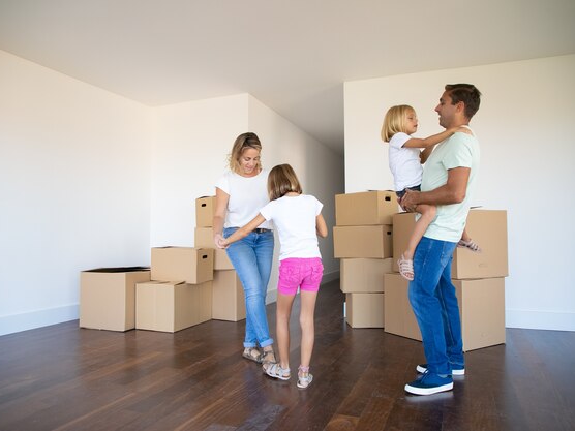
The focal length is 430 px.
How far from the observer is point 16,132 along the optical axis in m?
3.32

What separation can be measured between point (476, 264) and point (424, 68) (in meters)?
1.93

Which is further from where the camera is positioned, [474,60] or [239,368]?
[474,60]

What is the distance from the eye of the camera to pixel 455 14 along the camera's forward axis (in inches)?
110

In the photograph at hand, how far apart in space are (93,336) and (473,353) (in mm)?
2565

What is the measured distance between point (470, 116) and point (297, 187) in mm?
813

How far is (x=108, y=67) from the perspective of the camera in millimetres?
3589

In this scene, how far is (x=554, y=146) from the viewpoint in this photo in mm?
3506

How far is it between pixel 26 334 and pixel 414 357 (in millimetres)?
2758

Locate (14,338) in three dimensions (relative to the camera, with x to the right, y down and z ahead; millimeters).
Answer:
(-1945, 878, 3013)

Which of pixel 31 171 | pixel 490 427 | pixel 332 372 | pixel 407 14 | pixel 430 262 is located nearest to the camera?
pixel 490 427

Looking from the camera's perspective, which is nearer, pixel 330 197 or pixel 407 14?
pixel 407 14

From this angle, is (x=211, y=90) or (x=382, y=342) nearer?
(x=382, y=342)

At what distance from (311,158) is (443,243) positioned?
4.76m

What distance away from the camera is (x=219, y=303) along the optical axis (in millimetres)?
3684

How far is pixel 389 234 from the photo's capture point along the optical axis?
3.33 meters

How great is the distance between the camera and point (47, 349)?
2692mm

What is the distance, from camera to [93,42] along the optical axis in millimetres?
3116

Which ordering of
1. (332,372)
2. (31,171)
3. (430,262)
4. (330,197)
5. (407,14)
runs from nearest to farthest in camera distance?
(430,262) → (332,372) → (407,14) → (31,171) → (330,197)

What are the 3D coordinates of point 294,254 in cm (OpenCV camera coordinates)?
(3, 18, 190)

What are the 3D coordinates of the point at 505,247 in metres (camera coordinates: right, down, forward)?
(1.38, 0.20, 2.71)

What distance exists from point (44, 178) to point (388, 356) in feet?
9.95

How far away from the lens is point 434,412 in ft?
5.49
